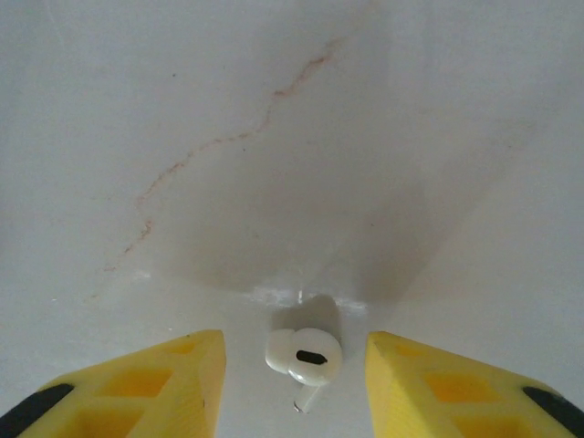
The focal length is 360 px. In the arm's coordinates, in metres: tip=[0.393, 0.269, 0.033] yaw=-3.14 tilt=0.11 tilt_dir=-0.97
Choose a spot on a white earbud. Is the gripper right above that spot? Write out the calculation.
White earbud: at (307, 353)
Going straight down, the gripper lands at: (298, 312)
Gap right in the image ≈ 0.003 m
Gap up in the image ≈ -0.009 m
Image right, in the arm's axes = (cos(yaw), sin(yaw)) = (cos(-3.14), sin(-3.14)) = (-1.000, -0.002)
Image up, in the arm's axes = (-sin(yaw), cos(yaw)) = (0.002, -1.000)
Move = gap right × image right + gap up × image up = 0.003 × (-1.000, -0.002) + (-0.009) × (0.002, -1.000) = (-0.003, 0.009) m
Goal = tip + move = (0.393, 0.269) + (-0.003, 0.009) = (0.390, 0.278) m
Length of the move = √((-0.003)² + 0.009²) = 0.009 m
Lined up (within 0.02 m)? 0.009 < 0.02, so yes
